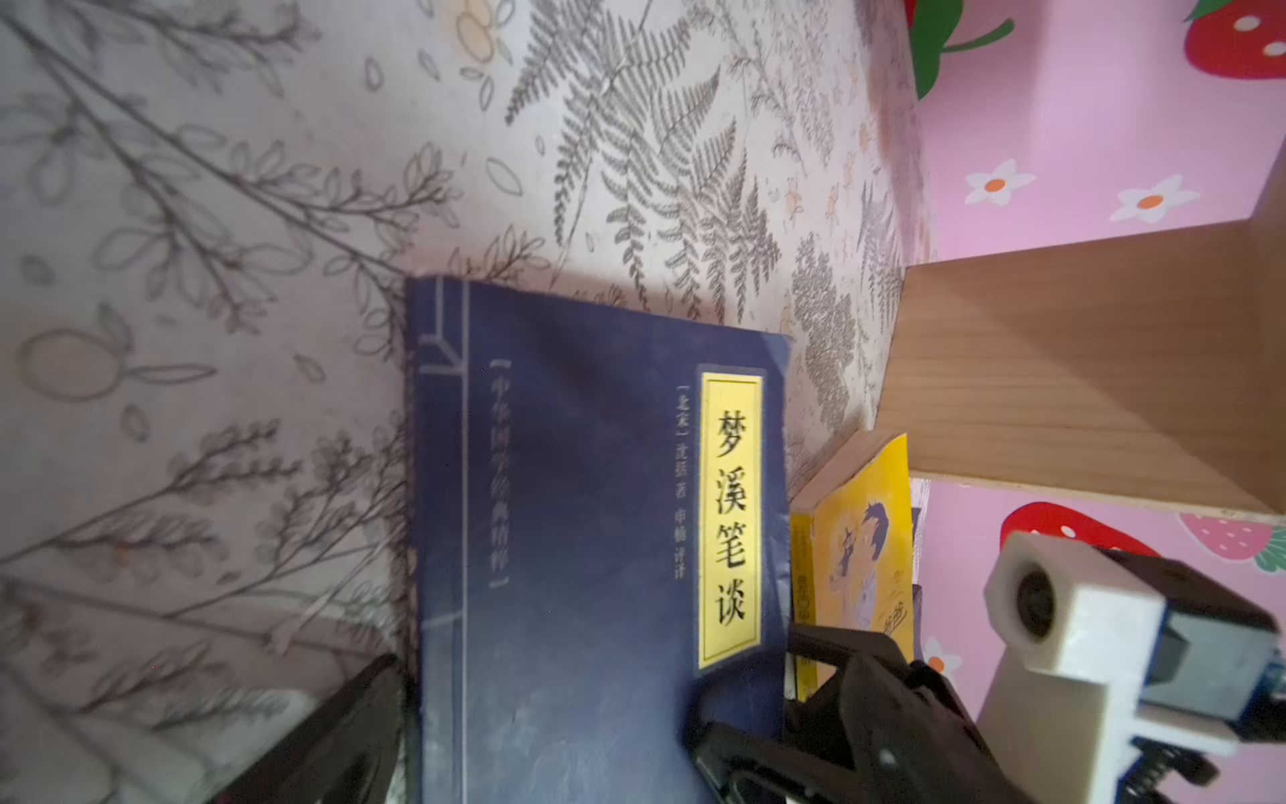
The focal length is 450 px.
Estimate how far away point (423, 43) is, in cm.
9.4
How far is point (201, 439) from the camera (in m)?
0.072
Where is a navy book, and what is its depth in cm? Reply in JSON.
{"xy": [600, 523], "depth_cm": 12.2}
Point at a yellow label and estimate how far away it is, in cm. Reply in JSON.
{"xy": [730, 504], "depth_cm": 15.7}
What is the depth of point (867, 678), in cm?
9.1
